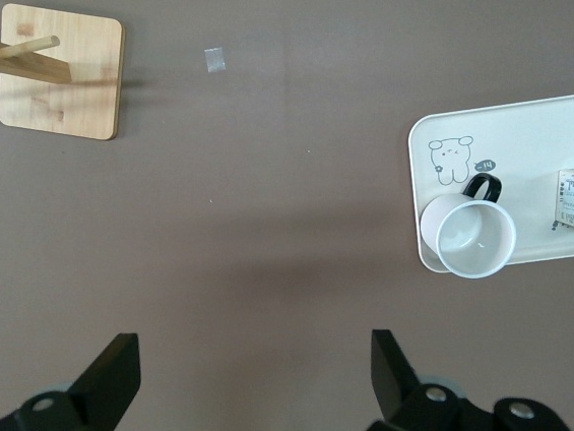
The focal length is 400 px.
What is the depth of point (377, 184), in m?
0.542
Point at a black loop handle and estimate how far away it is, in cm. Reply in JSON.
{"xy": [495, 186], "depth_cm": 47.8}
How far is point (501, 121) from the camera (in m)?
0.523
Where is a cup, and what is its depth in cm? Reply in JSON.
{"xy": [469, 232], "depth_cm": 54.6}
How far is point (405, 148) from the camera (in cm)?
53.4
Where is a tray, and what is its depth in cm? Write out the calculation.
Location: (521, 141)
Edge pixels: (503, 105), (521, 262)
Size in pixels = sqrt((521 - 503)^2 + (262 - 105)^2) = 158 px
Physical size ≈ 21.9 cm
Depth = focal length * physical size / size in pixels = 400 * 21.9 / 158 = 55.4 cm
